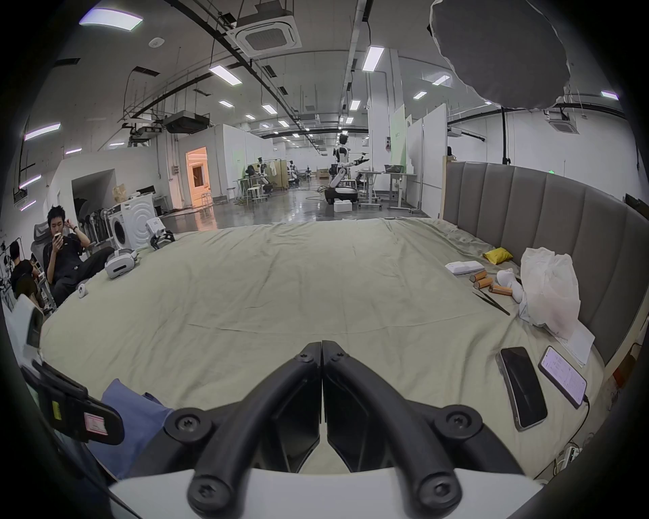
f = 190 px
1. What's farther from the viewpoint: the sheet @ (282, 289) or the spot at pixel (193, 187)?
The spot at pixel (193, 187).
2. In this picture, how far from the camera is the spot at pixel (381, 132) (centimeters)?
Maybe 471.4 cm.
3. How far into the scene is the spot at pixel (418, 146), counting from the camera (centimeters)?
The camera is 282.6 cm from the spot at pixel (418, 146).
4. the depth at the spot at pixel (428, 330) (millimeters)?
Approximately 308 mm.
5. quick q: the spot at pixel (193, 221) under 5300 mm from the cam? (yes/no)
yes
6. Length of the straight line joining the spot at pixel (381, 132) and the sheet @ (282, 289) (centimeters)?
Straight line: 600.1 cm.
